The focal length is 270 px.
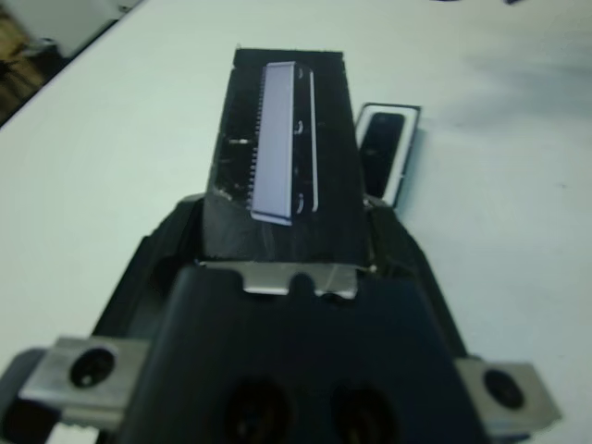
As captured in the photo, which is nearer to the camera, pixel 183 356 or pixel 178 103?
pixel 183 356

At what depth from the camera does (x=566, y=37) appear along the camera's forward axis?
0.278 m

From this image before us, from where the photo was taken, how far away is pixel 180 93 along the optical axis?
0.365 metres

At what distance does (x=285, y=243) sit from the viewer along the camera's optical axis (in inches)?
3.42

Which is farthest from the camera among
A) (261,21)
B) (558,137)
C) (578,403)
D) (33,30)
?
(33,30)

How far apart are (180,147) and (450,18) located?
36.5 cm

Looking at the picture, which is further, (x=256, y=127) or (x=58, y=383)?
(x=256, y=127)

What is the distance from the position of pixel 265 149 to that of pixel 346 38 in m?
0.340

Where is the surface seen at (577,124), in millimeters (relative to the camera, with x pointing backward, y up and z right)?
(-222, 85, 254)

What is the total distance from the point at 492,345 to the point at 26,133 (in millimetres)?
600

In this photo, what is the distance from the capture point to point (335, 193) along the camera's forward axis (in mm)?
95

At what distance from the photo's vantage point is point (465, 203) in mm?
207

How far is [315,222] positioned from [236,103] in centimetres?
6.6

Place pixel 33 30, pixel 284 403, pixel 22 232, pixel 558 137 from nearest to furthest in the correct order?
pixel 284 403 < pixel 558 137 < pixel 22 232 < pixel 33 30

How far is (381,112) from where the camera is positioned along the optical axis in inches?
9.80

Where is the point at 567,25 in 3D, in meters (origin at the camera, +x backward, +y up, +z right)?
(-0.287, 0.226, 0.328)

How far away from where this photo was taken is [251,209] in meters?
0.093

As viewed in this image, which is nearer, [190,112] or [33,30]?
[190,112]

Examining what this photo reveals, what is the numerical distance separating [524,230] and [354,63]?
0.252 meters

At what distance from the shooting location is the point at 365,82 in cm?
30.3

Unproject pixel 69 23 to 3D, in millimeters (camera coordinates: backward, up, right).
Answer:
(-2102, 1587, -1666)

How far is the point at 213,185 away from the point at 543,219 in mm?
230

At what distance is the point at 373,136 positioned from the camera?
9.28 inches
